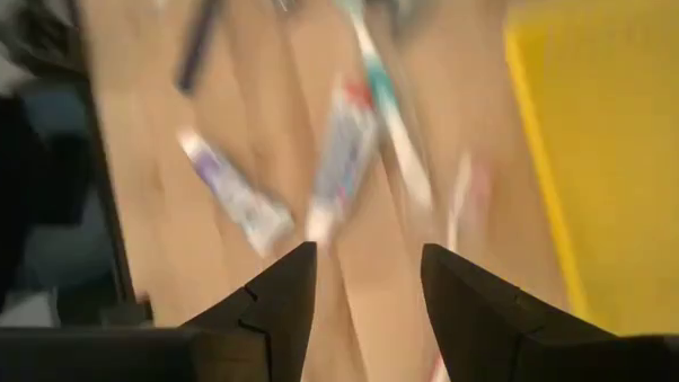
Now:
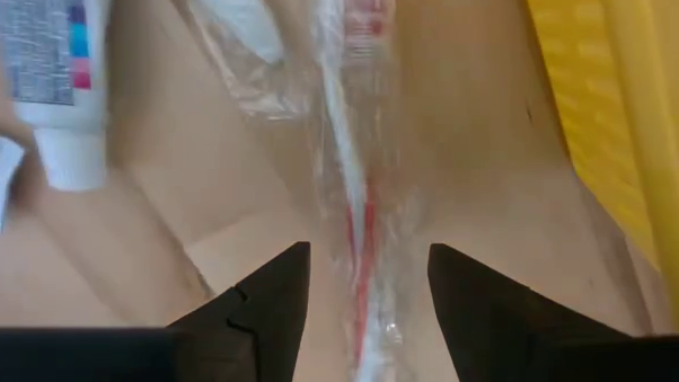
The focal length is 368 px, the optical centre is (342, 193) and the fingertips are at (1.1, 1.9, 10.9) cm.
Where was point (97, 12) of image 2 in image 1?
[356, 167]
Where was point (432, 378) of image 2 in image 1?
out of view
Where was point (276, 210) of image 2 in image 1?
[405, 285]
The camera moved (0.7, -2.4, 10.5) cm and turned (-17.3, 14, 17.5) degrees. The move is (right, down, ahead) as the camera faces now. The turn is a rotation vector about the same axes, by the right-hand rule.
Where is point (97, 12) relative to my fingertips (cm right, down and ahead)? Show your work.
In image 1: (356, 167)
Lens distortion: small
Corrected for the turn = (356, 167) rotated by (17.3, -14, -17.5) degrees = (236, 60)
Parallax in x = 236 - 97 = 139 px
Pixels from centre = 236 - 342 = -106 px
Depth = (focal length × move right - pixels from centre × move ahead) / parallax = (368 × 0.7 - (-106) × 10.5) / 139 = (257.6 - (-1113)) / 139 = 1370.6 / 139 = 9.9 cm
Right of the camera = (x - centre x) × depth / focal length = (97 - 342) × 9.9 / 368 = -6.6 cm
Down from the camera = (y - centre y) × depth / focal length = (12 - 193) × 9.9 / 368 = -4.9 cm
From the fingertips = (right, down, depth) - fingertips = (-6.6, -4.9, 9.9) - (1.1, 1.9, 10.9) = (-7.7, -6.8, -1.0) cm
If I closed now, would that point be between the fingertips? no
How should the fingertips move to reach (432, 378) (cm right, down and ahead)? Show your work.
In image 1: out of view, so can't triangulate
Depth by eye ≈ 14.3 cm
Right of the camera = (x - centre x) × depth / focal length = (432 - 342) × 14.3 / 368 = 3.5 cm
Down from the camera = (y - centre y) × depth / focal length = (378 - 193) × 14.3 / 368 = 7.2 cm
From the fingertips = (right, down, depth) - fingertips = (3.5, 7.2, 14.3) - (1.1, 1.9, 10.9) = (2.4, 5.3, 3.4) cm
If I closed now, would that point be between the fingertips? no
